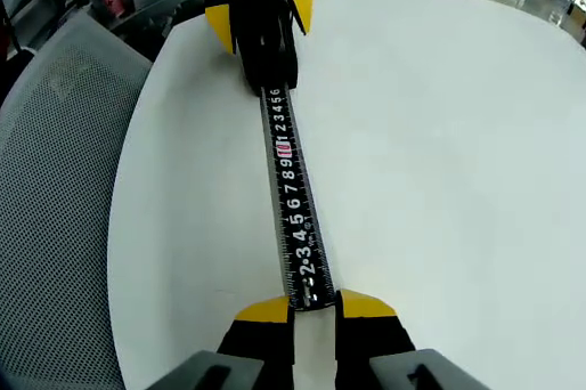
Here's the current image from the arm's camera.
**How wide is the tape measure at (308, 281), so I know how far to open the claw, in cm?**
2.3 cm.

